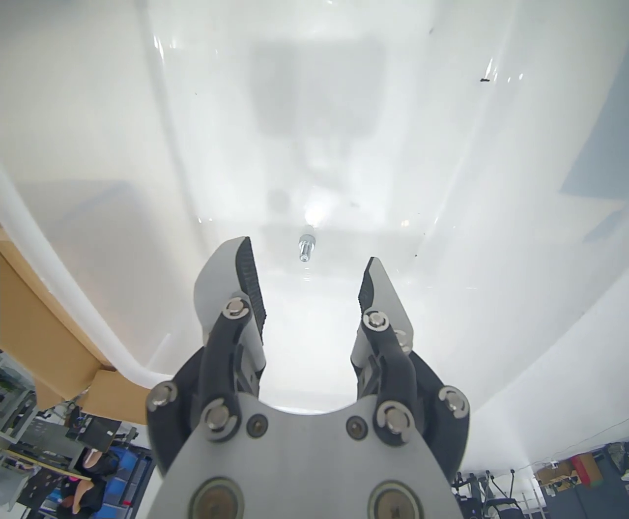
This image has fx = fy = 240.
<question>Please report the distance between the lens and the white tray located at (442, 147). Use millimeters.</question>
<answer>132 millimeters</answer>
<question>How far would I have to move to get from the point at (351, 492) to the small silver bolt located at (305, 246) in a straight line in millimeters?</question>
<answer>138 millimeters</answer>
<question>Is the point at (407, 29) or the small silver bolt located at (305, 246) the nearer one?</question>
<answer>the point at (407, 29)</answer>
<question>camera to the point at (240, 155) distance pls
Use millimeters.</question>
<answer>144 millimeters</answer>
